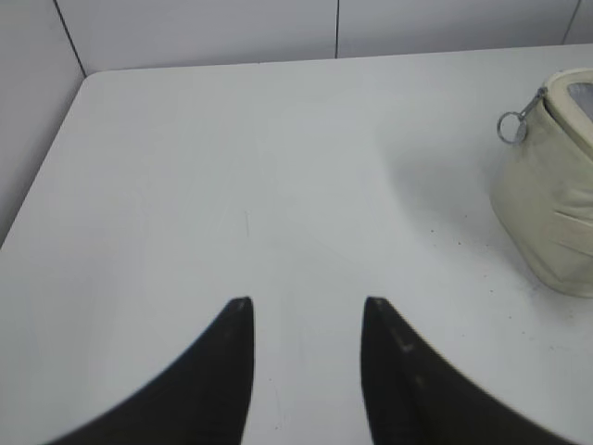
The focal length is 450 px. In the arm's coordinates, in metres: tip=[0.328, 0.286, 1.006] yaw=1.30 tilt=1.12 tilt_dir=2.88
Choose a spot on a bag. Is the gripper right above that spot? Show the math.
Bag: pixel (547, 213)
Where the gripper would land: below the image
Error right in the image ≈ 0.206 m
Error up in the image ≈ 0.212 m
Image right, in the arm's axes = (cos(yaw), sin(yaw)) = (cos(1.30), sin(1.30)) = (0.267, 0.964)
Image up, in the arm's axes = (-sin(yaw), cos(yaw)) = (-0.964, 0.267)
Move = error right × image right + error up × image up = 0.206 × (0.267, 0.964) + 0.212 × (-0.964, 0.267) = (-0.149, 0.255) m
New position = tip + move = (0.328, 0.286) + (-0.149, 0.255) = (0.179, 0.541) m
Distance to move = √((-0.149)² + 0.255²) = 0.295 m
Lined up (within 0.02 m)? 0.295 ≥ 0.02, so no
